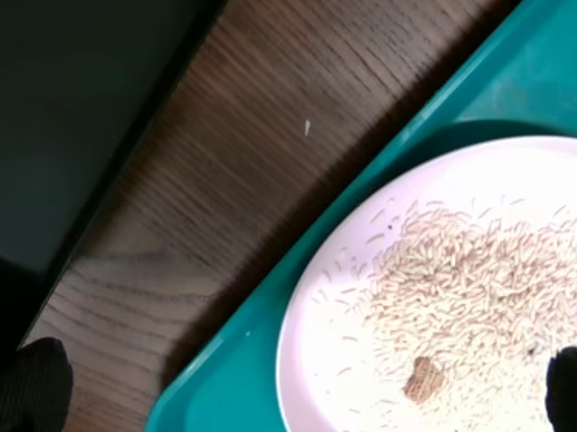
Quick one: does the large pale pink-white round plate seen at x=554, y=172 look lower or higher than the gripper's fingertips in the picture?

higher

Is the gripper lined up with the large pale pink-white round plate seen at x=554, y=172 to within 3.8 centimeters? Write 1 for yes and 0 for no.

0

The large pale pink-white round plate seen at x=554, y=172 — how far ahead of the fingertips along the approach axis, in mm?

102 millimeters

